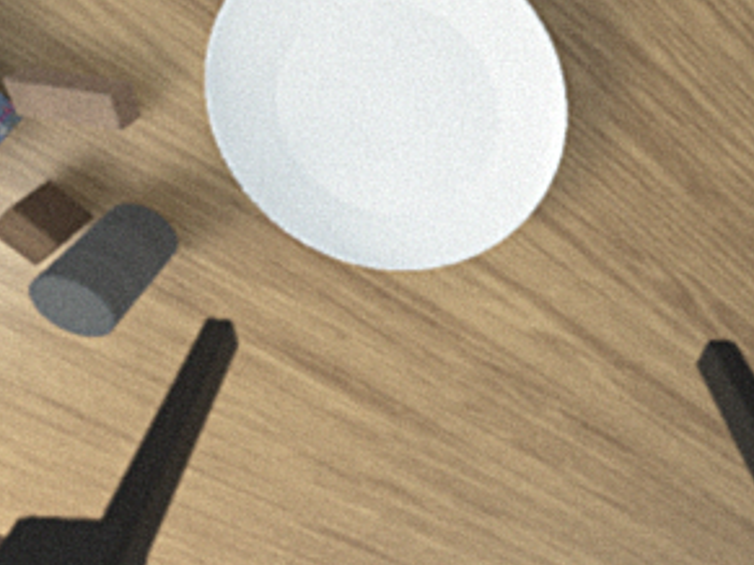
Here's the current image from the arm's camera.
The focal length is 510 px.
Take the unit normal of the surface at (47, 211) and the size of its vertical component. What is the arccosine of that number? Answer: Approx. 89 degrees.
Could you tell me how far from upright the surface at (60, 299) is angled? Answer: Approx. 90 degrees.
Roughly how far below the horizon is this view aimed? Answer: Approx. 47 degrees.
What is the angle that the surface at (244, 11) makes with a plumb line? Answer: Approx. 62 degrees.
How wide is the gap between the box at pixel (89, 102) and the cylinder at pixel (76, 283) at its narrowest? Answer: Approx. 0.06 m.
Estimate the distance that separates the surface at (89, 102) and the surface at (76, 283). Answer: Approx. 0.09 m.
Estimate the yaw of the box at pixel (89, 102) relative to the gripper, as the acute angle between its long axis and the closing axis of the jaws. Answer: Approx. 4 degrees.
